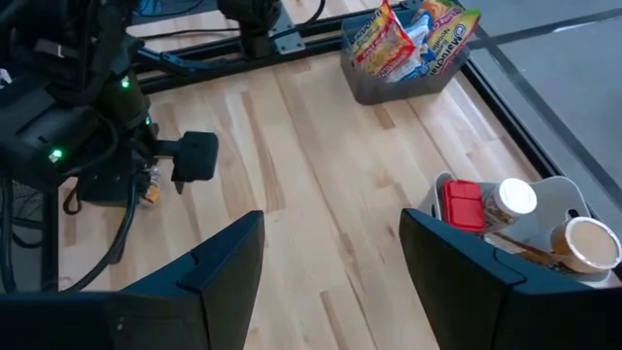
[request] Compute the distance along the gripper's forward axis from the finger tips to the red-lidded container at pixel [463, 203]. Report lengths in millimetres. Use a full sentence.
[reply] To be level with the red-lidded container at pixel [463, 203], the gripper must still advance 257 millimetres.
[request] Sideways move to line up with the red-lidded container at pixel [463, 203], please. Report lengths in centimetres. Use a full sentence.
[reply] I need to move sideways to line up with the red-lidded container at pixel [463, 203], and the move is 17.9 centimetres right.
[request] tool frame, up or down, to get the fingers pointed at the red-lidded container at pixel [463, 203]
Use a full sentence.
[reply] To aim directly at the red-lidded container at pixel [463, 203], the end effector must shift, in its own frame, down.
